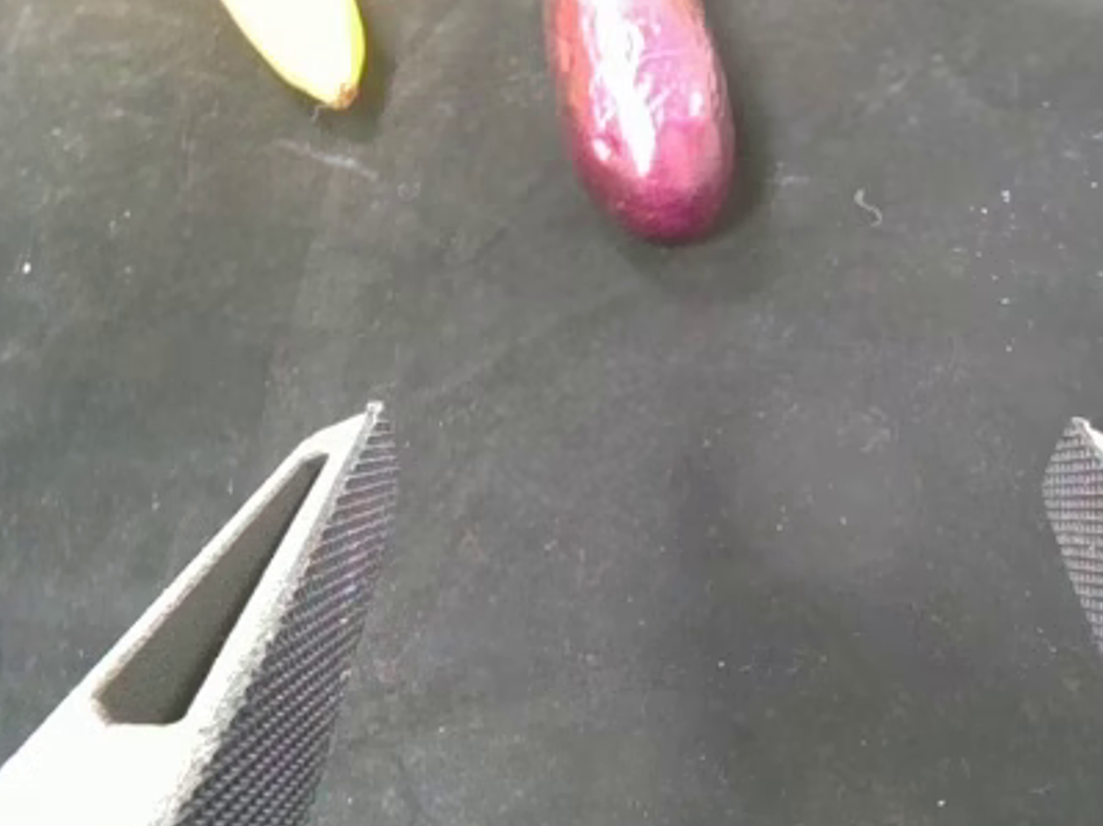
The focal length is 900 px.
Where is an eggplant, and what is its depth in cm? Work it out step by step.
Position in the image: (626, 29)
Edges: (565, 123), (725, 89)
Apparent size = sqrt((725 - 565)^2 + (123 - 89)^2) = 164 px
Real size: about 4.0 cm
Depth = focal length * real size / apparent size = 900 * 4.0 / 164 = 22.0 cm
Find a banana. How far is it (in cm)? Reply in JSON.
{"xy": [302, 26], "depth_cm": 24.5}
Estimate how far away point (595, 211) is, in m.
0.247
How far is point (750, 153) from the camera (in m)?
0.254
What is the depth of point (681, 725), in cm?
19.0
